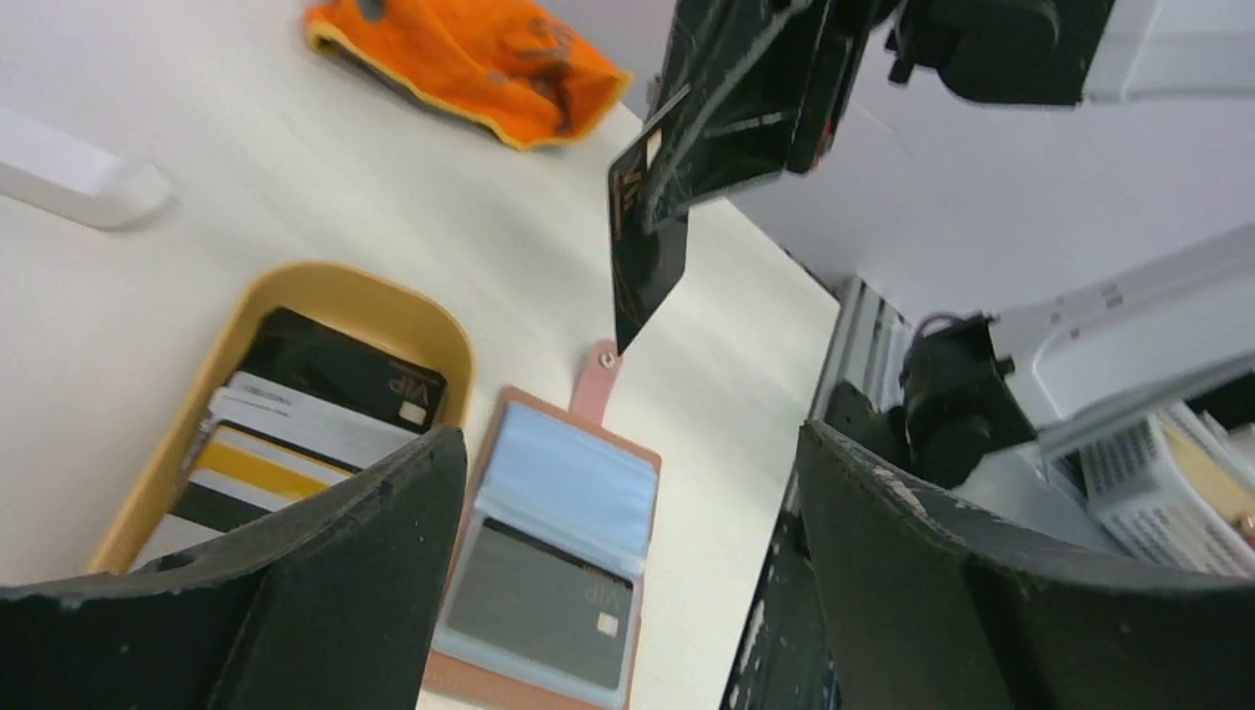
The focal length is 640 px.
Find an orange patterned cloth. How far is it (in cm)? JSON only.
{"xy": [490, 59], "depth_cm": 50.5}
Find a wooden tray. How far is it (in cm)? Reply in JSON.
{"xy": [376, 311], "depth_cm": 30.9}
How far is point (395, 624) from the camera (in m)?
0.10
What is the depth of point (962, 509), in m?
0.09
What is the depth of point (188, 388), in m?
0.27
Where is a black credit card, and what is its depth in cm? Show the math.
Pixel: (315, 361)
Edge pixels: (256, 337), (441, 403)
Size in pixels = sqrt((441 - 256)**2 + (403 - 337)**2) = 196 px
Real size ~ 8.5 cm
Distance from the camera = focal length * real size / size in pixels = 640 * 8.5 / 196 = 27.8 cm
